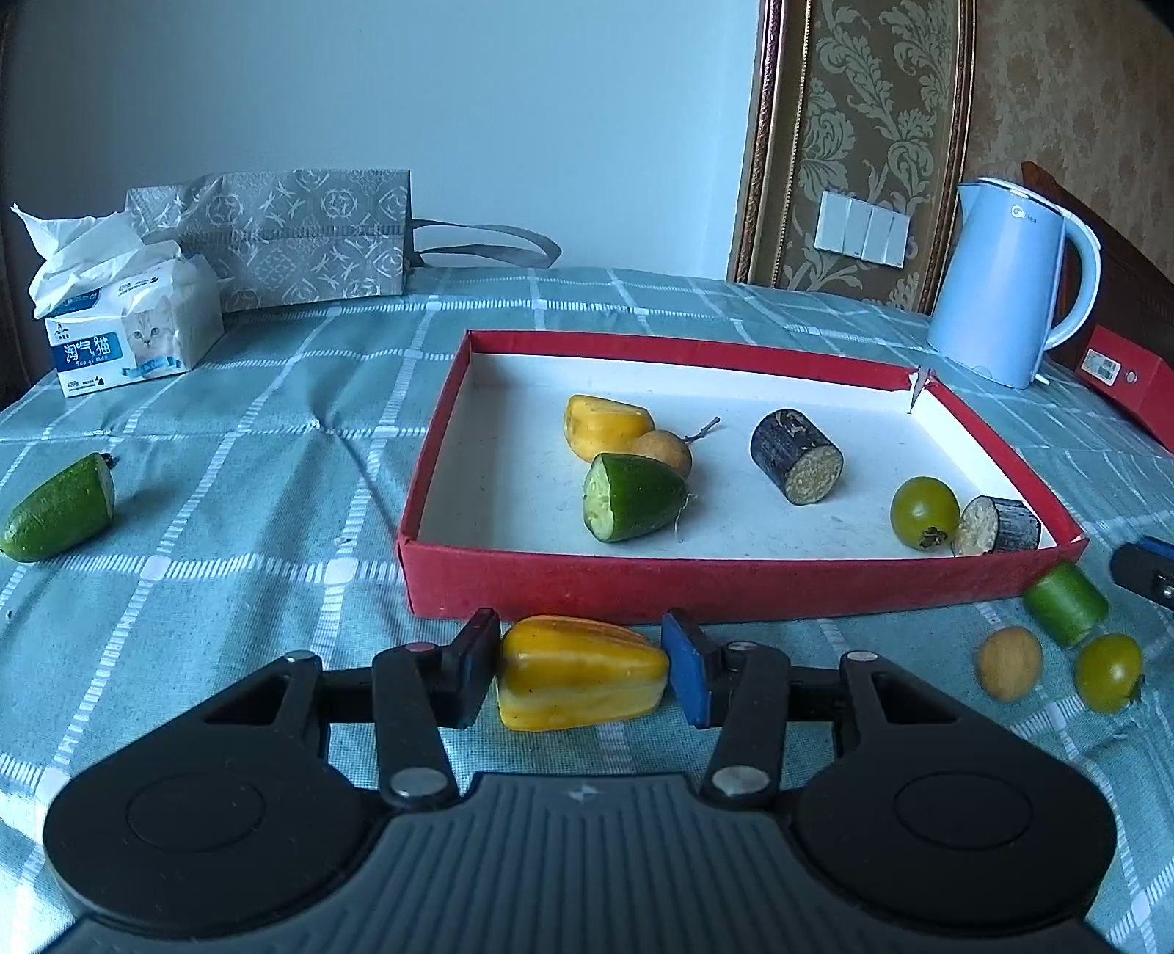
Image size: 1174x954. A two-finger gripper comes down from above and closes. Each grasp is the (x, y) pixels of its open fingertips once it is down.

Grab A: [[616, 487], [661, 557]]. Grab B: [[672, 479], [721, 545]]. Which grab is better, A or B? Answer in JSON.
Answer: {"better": "A", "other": "slips"}

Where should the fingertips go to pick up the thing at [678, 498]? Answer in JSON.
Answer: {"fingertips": [[568, 472], [702, 567]]}

